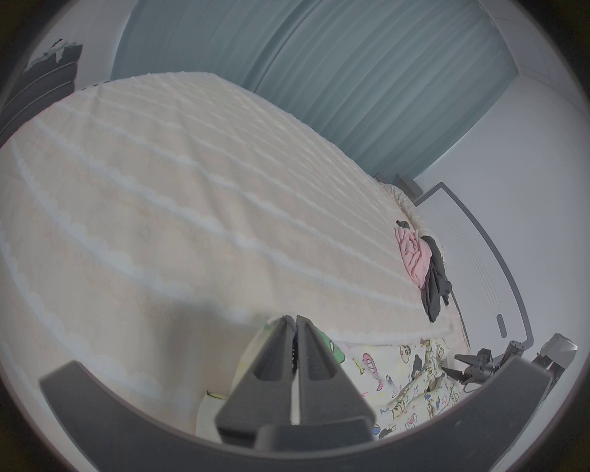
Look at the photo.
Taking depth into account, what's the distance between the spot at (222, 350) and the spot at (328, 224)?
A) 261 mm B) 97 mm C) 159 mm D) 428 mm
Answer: A)
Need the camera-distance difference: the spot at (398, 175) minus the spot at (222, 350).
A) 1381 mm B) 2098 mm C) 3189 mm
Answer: A)
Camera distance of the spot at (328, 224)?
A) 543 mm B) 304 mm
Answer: B)
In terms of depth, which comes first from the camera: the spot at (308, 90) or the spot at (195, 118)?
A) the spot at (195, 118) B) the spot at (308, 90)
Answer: A)
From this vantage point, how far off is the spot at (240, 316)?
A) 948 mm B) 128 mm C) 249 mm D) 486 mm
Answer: B)
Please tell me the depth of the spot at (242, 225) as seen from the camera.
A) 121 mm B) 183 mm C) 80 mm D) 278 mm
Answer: B)
